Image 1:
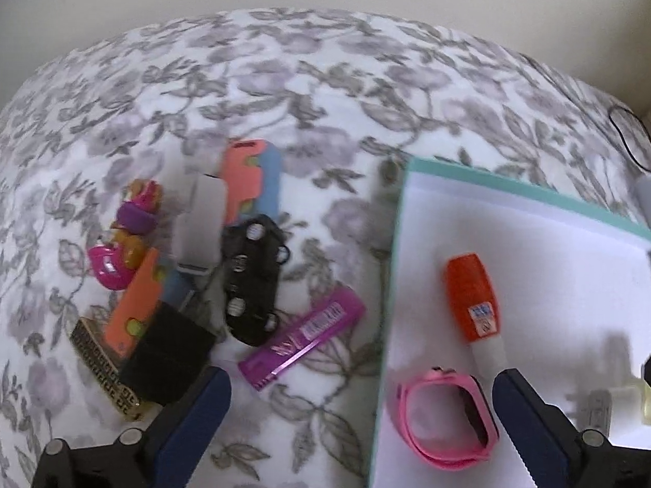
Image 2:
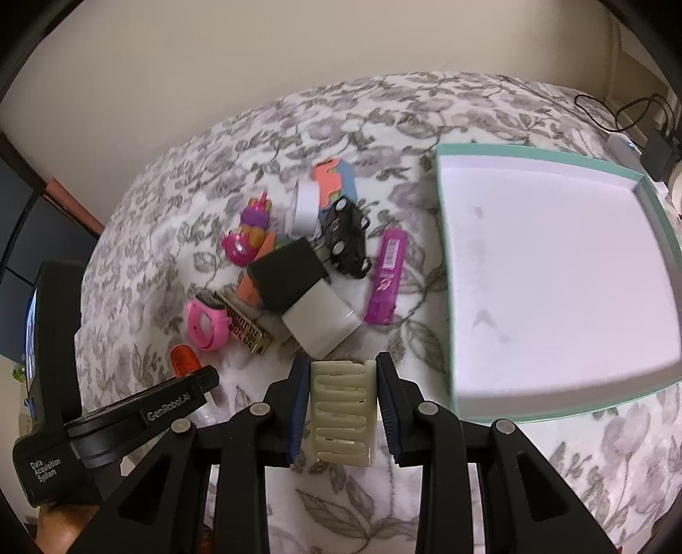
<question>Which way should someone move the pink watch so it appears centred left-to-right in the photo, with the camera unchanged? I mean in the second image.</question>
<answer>Right</answer>
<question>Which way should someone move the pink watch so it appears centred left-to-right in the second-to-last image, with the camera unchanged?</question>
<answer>Left</answer>
